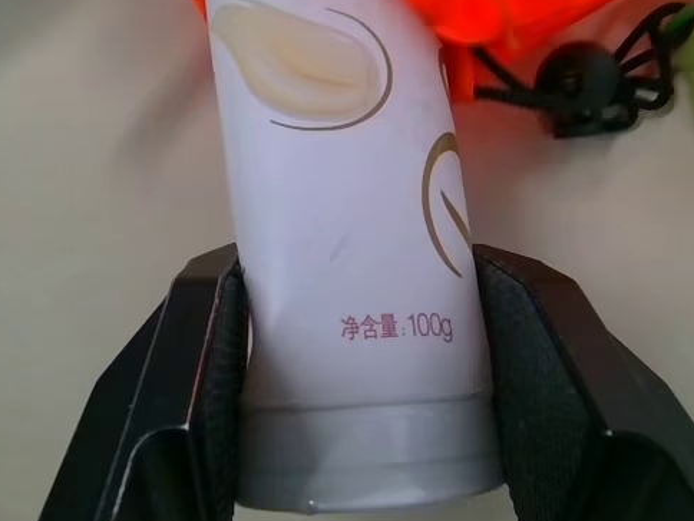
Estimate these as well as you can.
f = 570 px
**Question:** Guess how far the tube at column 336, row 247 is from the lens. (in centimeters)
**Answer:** around 8.1 cm

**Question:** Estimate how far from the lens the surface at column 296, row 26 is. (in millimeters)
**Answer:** around 94 mm

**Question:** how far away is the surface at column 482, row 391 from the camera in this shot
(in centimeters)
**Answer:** around 8.2 cm

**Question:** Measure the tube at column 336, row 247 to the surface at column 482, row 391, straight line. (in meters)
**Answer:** around 0.028 m

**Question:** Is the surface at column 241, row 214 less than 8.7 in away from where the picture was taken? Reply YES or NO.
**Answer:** YES

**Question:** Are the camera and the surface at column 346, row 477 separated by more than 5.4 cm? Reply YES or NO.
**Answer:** YES

